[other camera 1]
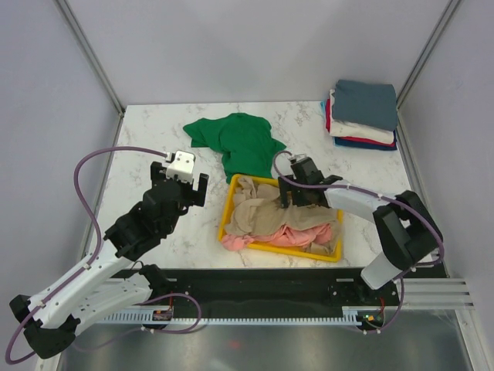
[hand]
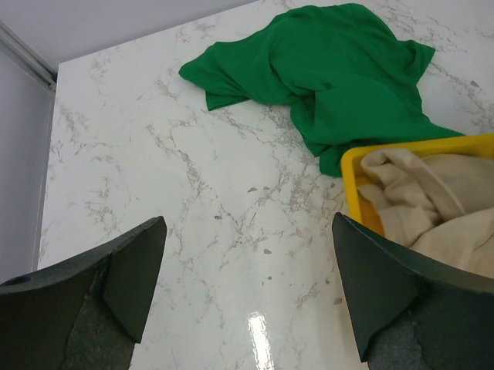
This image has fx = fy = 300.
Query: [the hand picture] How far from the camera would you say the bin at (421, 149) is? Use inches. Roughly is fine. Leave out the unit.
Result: 14
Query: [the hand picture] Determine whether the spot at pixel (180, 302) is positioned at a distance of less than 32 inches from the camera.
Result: Yes
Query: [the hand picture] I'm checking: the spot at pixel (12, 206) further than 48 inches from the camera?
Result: No
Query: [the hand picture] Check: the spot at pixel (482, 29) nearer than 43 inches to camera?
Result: Yes
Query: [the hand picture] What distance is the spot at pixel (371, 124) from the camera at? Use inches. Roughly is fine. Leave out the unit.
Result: 15
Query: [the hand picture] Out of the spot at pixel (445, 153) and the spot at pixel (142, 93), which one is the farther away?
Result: spot at pixel (142, 93)
